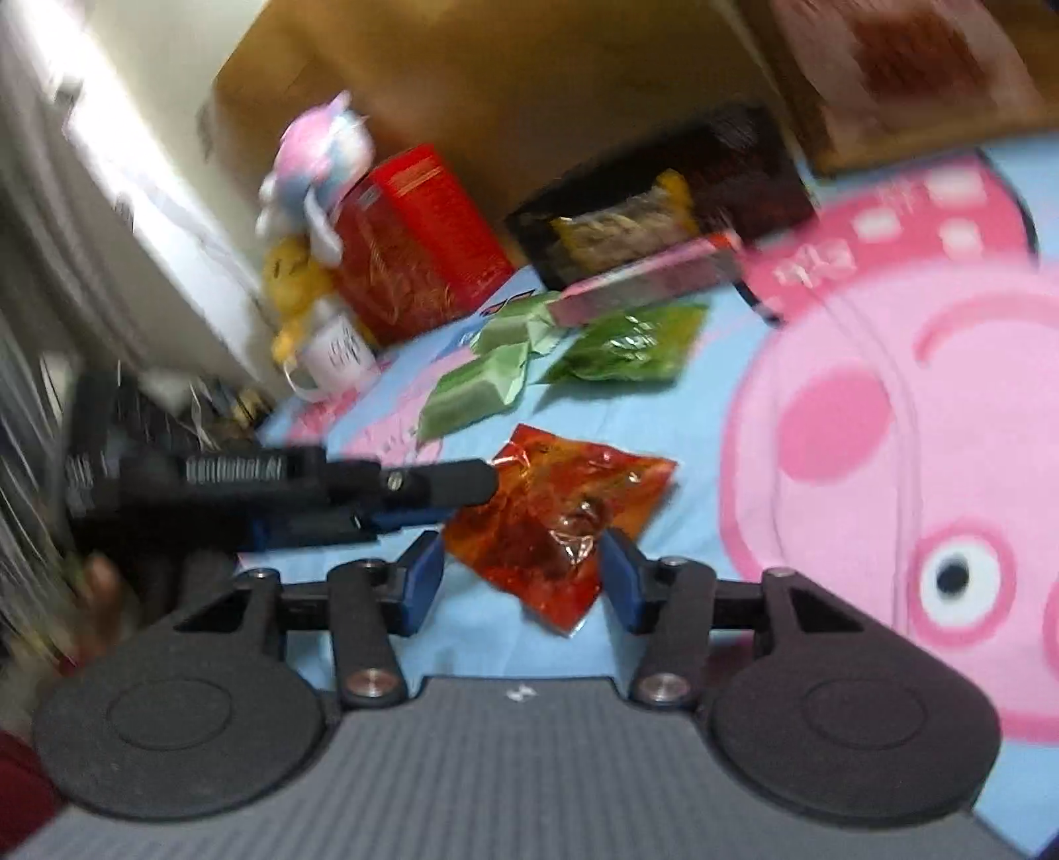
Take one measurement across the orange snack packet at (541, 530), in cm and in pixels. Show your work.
Real span ≈ 6.4 cm
Edges: (503, 588), (599, 444)
Span in pixels = √((599 − 503)² + (588 − 444)²) = 173 px
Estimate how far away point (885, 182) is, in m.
0.222
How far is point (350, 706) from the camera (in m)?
0.054
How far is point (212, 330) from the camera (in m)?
0.790
